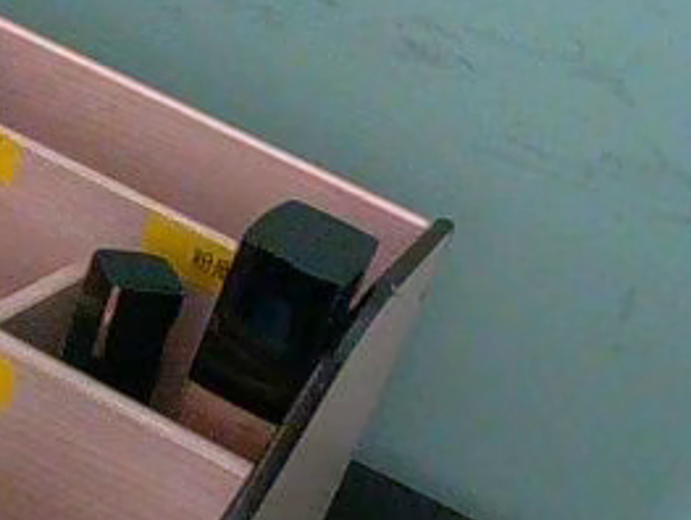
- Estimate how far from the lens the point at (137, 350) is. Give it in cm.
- 25.3 cm
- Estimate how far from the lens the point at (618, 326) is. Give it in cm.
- 40.3 cm
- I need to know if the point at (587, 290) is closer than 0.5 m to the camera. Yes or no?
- yes
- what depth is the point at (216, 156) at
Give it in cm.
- 32.9 cm
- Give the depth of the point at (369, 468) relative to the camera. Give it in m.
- 0.432 m
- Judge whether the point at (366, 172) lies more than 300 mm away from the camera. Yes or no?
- yes
